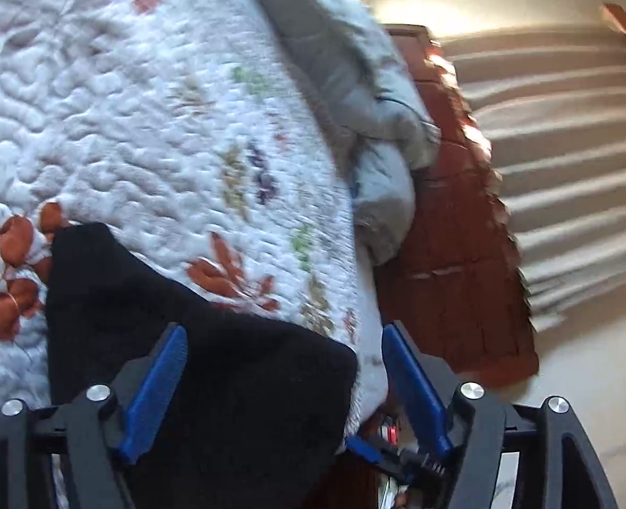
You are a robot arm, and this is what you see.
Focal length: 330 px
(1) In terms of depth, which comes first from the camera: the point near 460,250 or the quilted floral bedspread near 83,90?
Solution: The quilted floral bedspread.
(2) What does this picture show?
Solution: A gripper with blue pads reaches toward a black cloth lying on a bed with a white floral quilt, with a dark reddish-brown wooden headboard and pale curtains beyond.
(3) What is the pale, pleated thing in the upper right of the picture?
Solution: It looks like a pale curtain hanging in folds.
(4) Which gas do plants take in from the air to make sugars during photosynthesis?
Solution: Carbon dioxide
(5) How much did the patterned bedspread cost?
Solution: Can't tell from the photo
